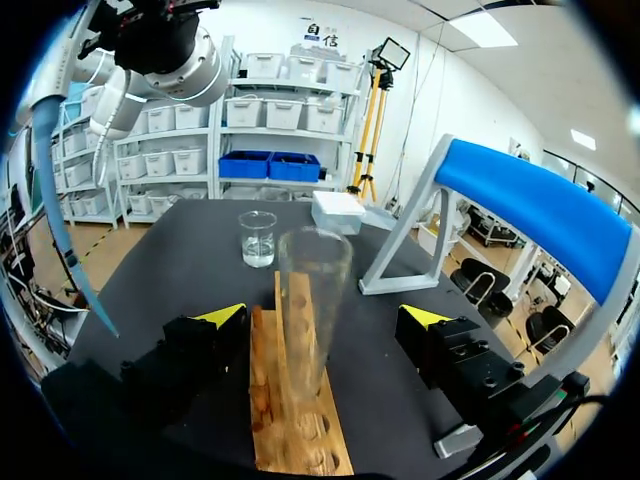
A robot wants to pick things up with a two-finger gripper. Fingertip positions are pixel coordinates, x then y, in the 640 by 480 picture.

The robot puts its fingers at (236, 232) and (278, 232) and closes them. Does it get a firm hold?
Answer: Yes

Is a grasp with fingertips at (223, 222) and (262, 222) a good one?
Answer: No

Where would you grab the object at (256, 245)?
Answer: [[233, 234], [281, 234]]

